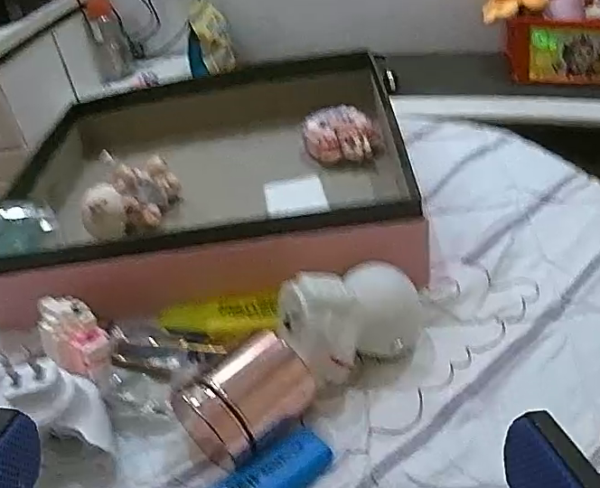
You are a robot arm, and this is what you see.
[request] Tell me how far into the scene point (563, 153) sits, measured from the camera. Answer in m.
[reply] 1.099 meters
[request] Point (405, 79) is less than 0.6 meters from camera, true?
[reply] Nope
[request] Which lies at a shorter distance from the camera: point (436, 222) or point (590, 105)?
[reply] Point (436, 222)
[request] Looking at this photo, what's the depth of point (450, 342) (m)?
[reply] 0.272 meters
